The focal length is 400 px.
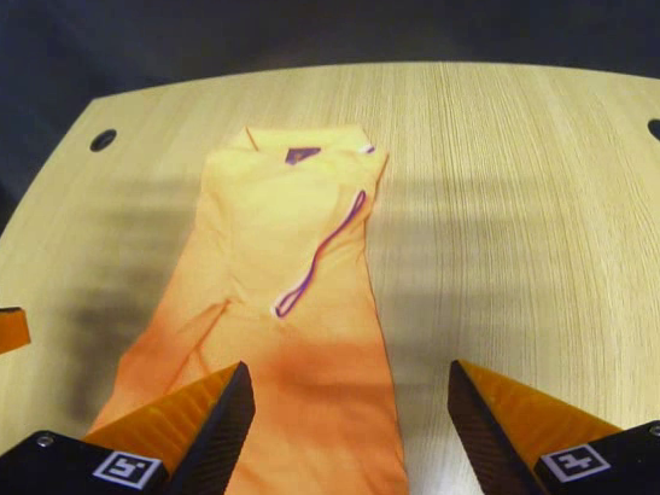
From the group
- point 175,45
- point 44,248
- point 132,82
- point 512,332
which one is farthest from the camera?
point 132,82

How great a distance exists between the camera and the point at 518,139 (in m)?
0.394

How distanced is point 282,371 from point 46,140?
72.1 cm

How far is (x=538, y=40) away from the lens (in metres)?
0.404

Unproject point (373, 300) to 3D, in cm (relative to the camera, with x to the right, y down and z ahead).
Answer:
(3.6, 5.0, 32.1)

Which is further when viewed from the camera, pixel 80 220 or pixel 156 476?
pixel 80 220

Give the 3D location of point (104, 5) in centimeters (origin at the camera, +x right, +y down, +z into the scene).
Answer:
(-35.4, -40.7, 40.5)

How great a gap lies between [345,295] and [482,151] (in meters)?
0.238

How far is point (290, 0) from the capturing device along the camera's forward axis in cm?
40.8

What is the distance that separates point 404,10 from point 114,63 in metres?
0.509

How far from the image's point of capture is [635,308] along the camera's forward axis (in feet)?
0.863

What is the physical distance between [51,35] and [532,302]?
0.834 m

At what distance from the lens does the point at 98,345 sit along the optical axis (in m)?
0.345

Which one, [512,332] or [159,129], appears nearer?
[512,332]

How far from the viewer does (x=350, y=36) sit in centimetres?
46.7

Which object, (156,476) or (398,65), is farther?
(398,65)

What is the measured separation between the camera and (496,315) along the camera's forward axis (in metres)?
0.295

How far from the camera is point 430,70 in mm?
497

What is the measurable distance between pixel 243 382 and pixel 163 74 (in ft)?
2.116

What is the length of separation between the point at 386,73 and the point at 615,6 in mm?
360

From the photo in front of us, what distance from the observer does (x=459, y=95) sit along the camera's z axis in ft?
1.497

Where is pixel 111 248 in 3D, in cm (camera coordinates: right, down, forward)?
(-26.3, 0.7, 41.5)

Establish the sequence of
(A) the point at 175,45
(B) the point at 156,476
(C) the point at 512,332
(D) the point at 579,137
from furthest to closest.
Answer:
(A) the point at 175,45, (D) the point at 579,137, (C) the point at 512,332, (B) the point at 156,476
